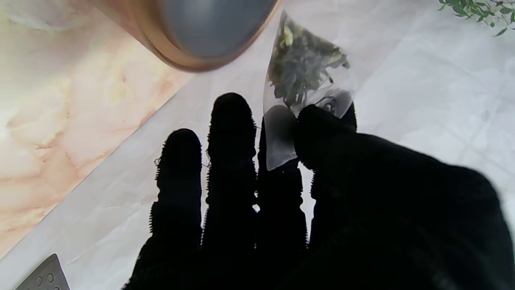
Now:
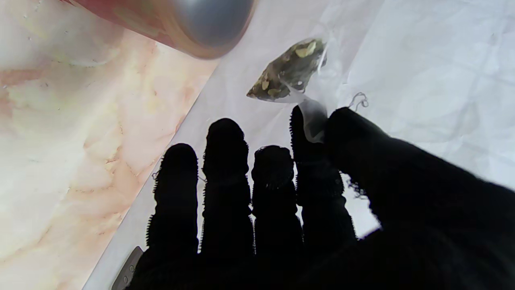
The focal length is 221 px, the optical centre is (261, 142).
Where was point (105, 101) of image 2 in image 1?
[52, 75]
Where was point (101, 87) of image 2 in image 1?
[50, 57]
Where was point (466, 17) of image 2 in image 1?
[465, 87]
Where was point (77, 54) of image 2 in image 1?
[22, 8]
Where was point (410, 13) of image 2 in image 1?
[414, 68]
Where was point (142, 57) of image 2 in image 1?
[116, 35]
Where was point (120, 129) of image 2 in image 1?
[65, 112]
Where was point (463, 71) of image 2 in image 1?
[452, 140]
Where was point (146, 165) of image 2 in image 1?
[91, 158]
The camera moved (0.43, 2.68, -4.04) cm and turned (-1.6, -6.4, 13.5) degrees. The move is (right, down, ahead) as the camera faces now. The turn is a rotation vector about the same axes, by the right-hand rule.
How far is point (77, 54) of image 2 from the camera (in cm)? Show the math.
Match in image 1: (22, 8)
Lens distortion: too large to triangulate
Depth by eye ≈ 23.1 cm
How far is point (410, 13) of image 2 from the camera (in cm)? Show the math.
Match in image 1: (414, 68)
Lens distortion: small
With the camera's turn undone = (414, 68) rotated by (1.6, 6.4, -13.5) degrees = (430, 14)
Disparity in x = 430 - 410 = 20 px
Pixels from centre = 430 - 261 = 169 px
Depth = (focal length × move right - pixels from centre × move ahead) / disparity = (221 × 0.43 - 169 × (-4.04)) / 20 = (95.03 - (-682.76)) / 20 = 777.79 / 20 = 38.9 cm
